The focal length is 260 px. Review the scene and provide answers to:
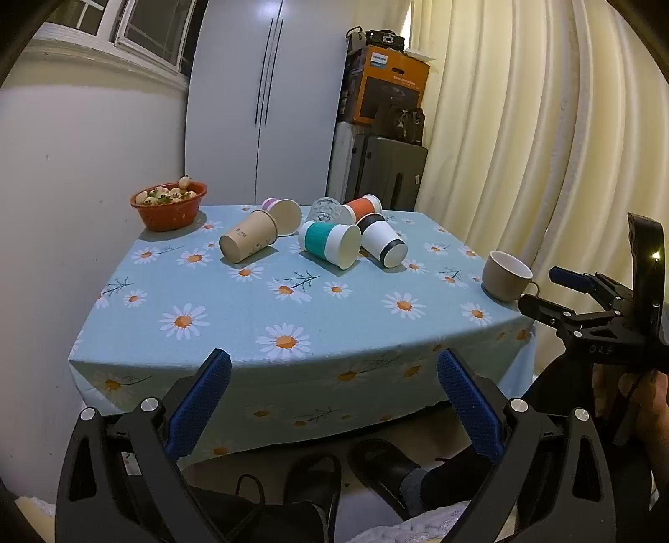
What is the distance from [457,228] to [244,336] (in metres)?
1.236

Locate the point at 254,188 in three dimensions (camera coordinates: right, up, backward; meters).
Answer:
(-0.554, 0.618, -1.617)

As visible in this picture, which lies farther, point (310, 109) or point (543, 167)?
point (310, 109)

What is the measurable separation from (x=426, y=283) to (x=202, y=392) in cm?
41.5

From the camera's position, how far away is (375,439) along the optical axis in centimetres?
54.8

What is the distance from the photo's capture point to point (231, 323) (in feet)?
0.952

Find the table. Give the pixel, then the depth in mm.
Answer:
(234, 309), 311 mm

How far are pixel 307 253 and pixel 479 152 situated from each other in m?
1.083

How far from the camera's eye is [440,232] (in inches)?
26.76

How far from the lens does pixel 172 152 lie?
116.2 centimetres

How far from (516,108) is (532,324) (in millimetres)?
937

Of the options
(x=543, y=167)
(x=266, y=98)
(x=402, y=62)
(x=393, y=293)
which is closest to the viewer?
(x=393, y=293)

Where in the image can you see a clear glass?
(325, 209)

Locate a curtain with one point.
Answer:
[543, 125]

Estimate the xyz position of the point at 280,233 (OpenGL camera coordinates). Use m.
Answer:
(-0.109, 0.091, -0.500)

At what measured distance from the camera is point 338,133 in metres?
1.547

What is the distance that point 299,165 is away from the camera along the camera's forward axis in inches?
63.68

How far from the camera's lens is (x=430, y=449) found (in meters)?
0.546

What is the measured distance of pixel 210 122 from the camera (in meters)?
1.263

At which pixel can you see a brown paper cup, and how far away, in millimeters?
(249, 241), 388 millimeters

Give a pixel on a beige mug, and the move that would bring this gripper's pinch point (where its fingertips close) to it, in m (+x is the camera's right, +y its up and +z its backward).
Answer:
(506, 275), offset (0.303, 0.042, -0.256)

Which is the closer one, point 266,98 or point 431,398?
point 431,398
